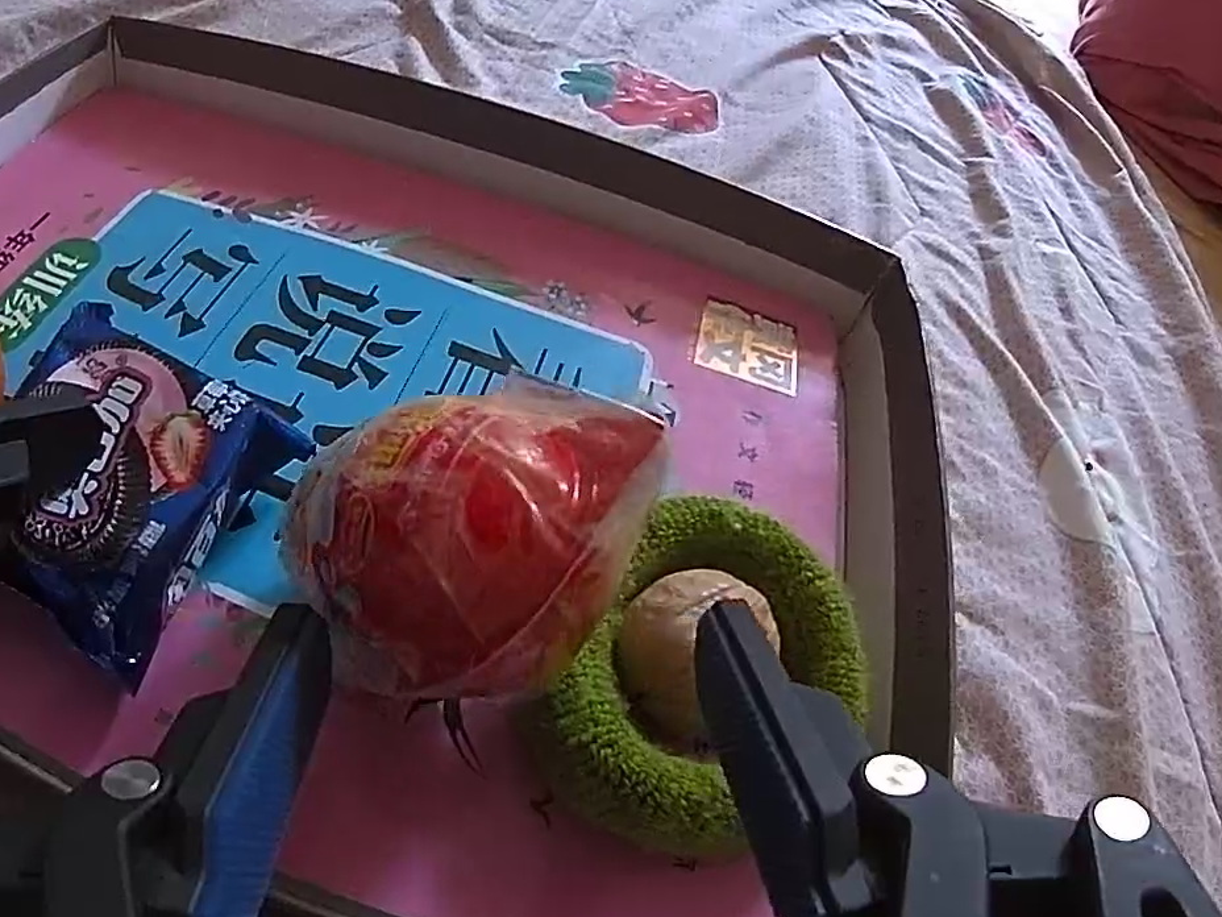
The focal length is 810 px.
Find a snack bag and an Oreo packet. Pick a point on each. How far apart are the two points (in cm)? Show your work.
Snack bag: pixel (457, 538), depth ~ 10.6 cm
Oreo packet: pixel (113, 550), depth ~ 13.0 cm
Gap in the image plane ~ 6.5 cm
Depth gap = 13.0 - 10.6 = 2.4 cm
Distance = sqrt(gap in the image plane**2 + depth gap**2) = sqrt(6.5**2 + 2.4**2) = 6.9 cm
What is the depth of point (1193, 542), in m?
0.23
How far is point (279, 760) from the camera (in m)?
0.09
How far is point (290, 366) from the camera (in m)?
0.20
